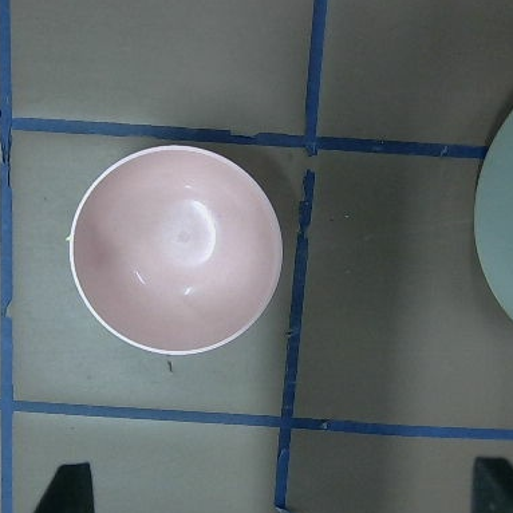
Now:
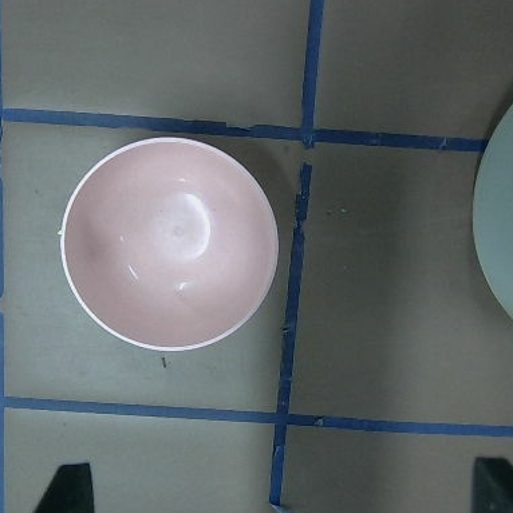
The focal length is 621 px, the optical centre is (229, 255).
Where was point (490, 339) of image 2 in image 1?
[493, 343]
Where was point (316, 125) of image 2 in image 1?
[319, 132]
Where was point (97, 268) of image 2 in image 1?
[104, 273]
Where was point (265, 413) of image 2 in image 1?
[270, 416]
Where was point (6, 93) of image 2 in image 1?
[15, 102]
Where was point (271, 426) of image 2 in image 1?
[276, 430]
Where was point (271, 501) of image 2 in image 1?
[276, 504]
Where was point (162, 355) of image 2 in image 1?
[169, 359]
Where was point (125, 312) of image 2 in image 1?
[132, 317]
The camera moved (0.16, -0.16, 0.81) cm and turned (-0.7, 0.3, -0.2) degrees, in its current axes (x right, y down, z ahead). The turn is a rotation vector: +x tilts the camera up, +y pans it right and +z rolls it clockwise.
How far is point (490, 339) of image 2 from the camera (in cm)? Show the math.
Match in image 1: (493, 343)
Lens distortion: small
With the camera's turn undone = (493, 343) rotated by (0.7, -0.3, 0.2) degrees = (488, 336)
Shift in y = 336 - 339 = -3 px, too small to triangulate
Depth by eye ~ 51.0 cm
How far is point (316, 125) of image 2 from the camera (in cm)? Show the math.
Match in image 1: (319, 132)
Lens distortion: small
With the camera's turn undone = (319, 132) rotated by (0.7, -0.3, 0.2) degrees = (316, 125)
Shift in x = 316 - 316 = 0 px, too small to triangulate
Depth by eye ~ 47.5 cm
